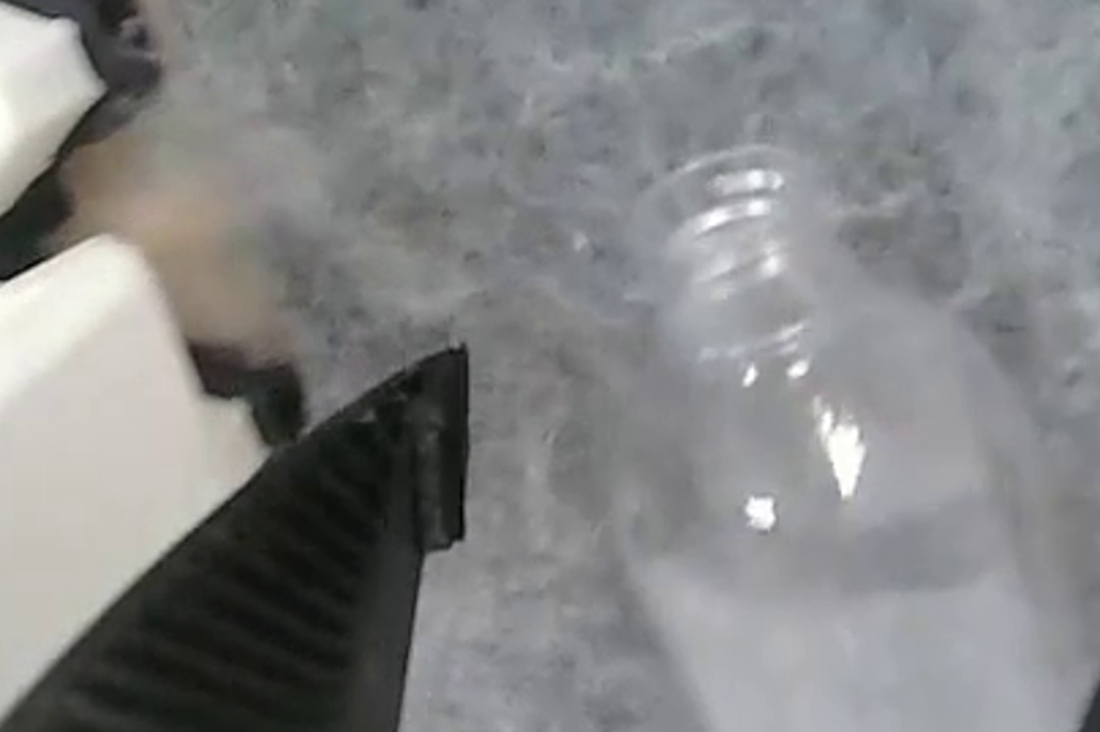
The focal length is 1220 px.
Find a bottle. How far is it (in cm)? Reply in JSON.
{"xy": [837, 526], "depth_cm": 15.7}
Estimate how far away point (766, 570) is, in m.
0.164
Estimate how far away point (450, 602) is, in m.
0.183
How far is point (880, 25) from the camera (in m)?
0.127
